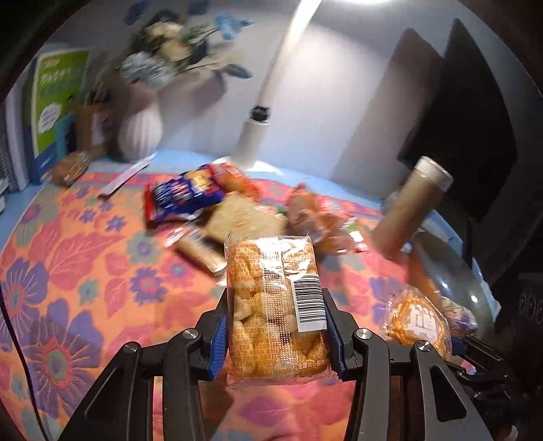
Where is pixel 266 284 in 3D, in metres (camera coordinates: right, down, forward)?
(-0.003, 0.022, 0.101)

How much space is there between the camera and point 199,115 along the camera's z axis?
1.236 ft

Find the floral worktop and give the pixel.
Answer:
[85, 271]

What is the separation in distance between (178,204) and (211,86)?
292 millimetres

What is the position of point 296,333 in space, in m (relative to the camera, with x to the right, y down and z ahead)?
(0.011, 0.042, 0.087)

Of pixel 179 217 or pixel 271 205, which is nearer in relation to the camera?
pixel 179 217

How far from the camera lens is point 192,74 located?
26.7 cm

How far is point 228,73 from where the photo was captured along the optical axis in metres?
0.30

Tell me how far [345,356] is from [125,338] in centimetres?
17.3

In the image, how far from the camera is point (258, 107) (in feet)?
1.09

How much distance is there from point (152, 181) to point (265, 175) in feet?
0.64

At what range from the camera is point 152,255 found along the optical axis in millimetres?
205

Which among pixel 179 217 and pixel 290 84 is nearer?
pixel 179 217

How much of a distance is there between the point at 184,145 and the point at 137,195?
22.3 cm

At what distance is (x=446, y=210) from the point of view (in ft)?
2.22

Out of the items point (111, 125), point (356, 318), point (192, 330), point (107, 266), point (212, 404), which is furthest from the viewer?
point (111, 125)

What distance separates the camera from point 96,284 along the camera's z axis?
151mm

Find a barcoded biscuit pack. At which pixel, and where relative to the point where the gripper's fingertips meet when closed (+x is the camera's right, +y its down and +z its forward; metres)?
(275, 305), offset (0.002, -0.004, -0.036)

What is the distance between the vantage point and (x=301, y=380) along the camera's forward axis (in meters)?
0.08
